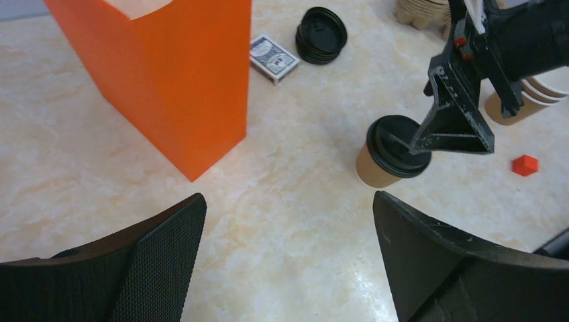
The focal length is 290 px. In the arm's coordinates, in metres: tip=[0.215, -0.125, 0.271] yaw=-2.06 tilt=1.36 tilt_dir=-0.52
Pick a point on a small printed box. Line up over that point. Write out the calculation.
Small printed box: pixel (273, 62)
Going straight down, the gripper lands at: (261, 269)
Gap right in the picture ~ 0.003 m
Gap up in the picture ~ 0.341 m
Picture right, in the arm's axes = (cos(yaw), sin(yaw)) = (cos(-2.06), sin(-2.06)) = (-0.470, -0.883)
Picture up, in the arm's axes = (-sin(yaw), cos(yaw)) = (0.883, -0.470)
Move = gap right * picture right + gap up * picture up = 0.003 * (-0.470, -0.883) + 0.341 * (0.883, -0.470) = (0.300, -0.163) m
Goal = tip + move = (0.215, -0.125) + (0.300, -0.163) = (0.515, -0.288) m
Distance to move = sqrt(0.300**2 + (-0.163)**2) = 0.341 m
Already lined up (within 0.02 m)? 0.341 >= 0.02, so no
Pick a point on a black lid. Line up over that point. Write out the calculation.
Black lid: pixel (394, 129)
Going straight down, the gripper lands at: (261, 269)
Gap right in the picture ~ 0.160 m
Gap up in the picture ~ 0.162 m
Picture right, in the arm's axes = (cos(yaw), sin(yaw)) = (cos(-2.06), sin(-2.06)) = (-0.470, -0.883)
Picture up, in the arm's axes = (-sin(yaw), cos(yaw)) = (0.883, -0.470)
Move = gap right * picture right + gap up * picture up = 0.160 * (-0.470, -0.883) + 0.162 * (0.883, -0.470) = (0.068, -0.217) m
Goal = tip + move = (0.215, -0.125) + (0.068, -0.217) = (0.283, -0.342) m
Distance to move = sqrt(0.068**2 + (-0.217)**2) = 0.227 m
Already lined up (within 0.02 m)? 0.227 >= 0.02, so no
